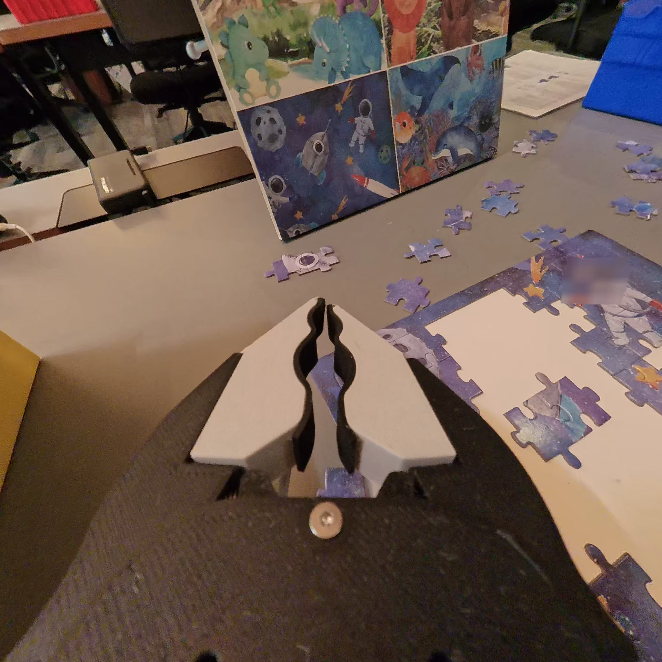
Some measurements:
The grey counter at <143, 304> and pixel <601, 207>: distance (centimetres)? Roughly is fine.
46 cm
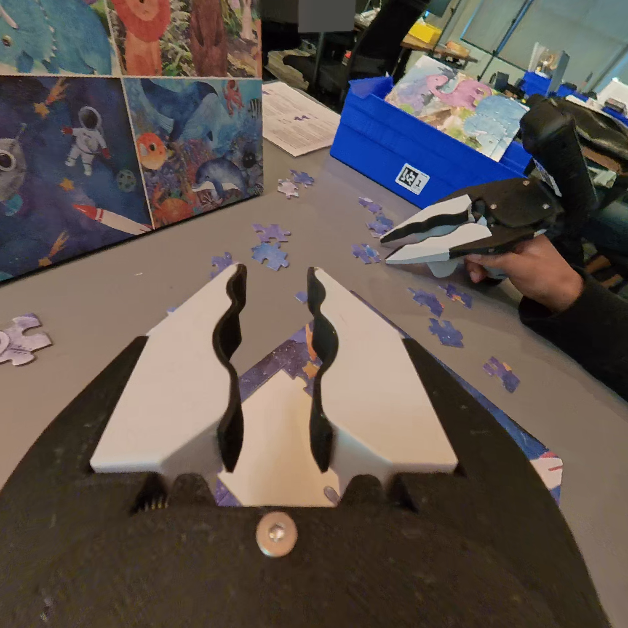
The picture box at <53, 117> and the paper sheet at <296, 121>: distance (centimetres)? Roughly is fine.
47 cm
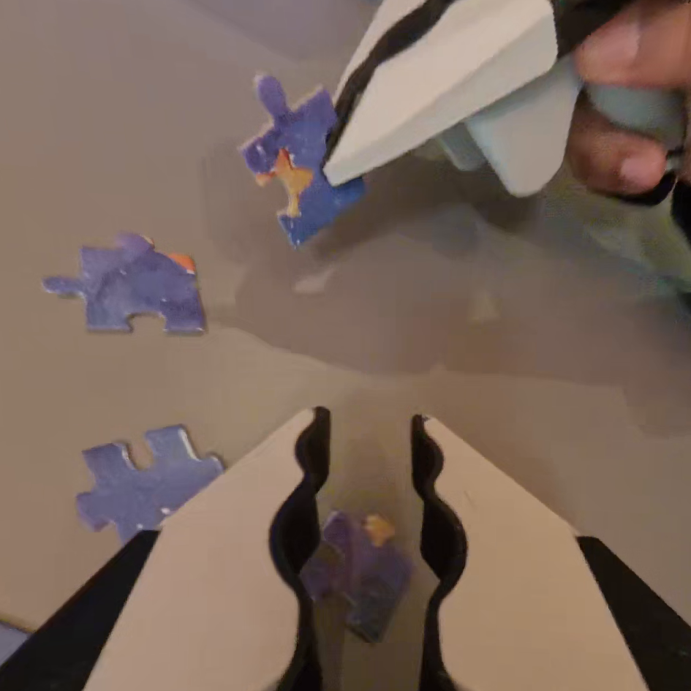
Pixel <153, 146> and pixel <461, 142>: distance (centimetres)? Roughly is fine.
10 cm
